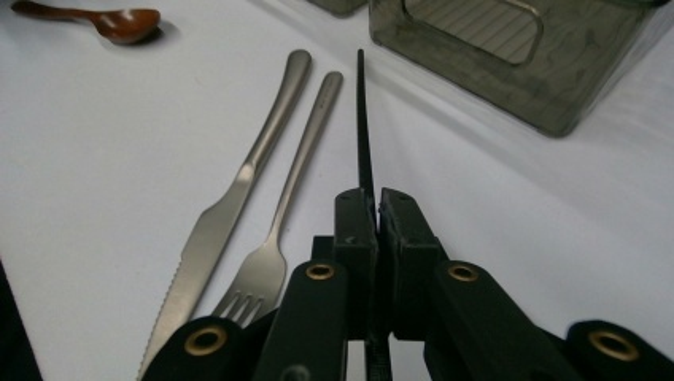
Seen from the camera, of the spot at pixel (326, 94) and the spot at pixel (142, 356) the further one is the spot at pixel (326, 94).
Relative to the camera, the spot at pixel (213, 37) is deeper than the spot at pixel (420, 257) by 20.6 cm.
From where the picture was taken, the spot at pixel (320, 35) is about 26.4 cm away.
